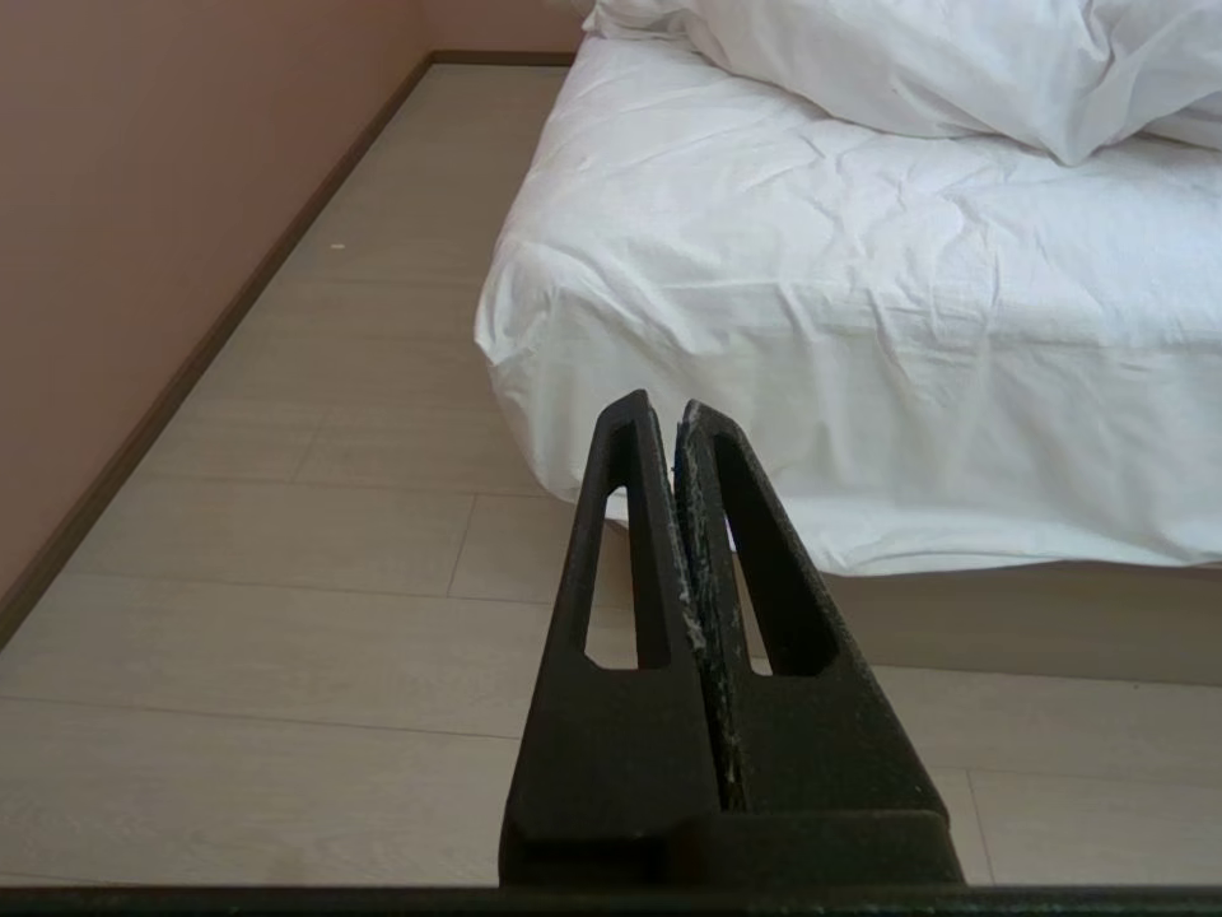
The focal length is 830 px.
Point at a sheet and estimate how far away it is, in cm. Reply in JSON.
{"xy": [1048, 361], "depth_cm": 63.7}
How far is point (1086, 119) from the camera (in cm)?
71.3
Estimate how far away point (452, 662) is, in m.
1.02
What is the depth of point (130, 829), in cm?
88.5
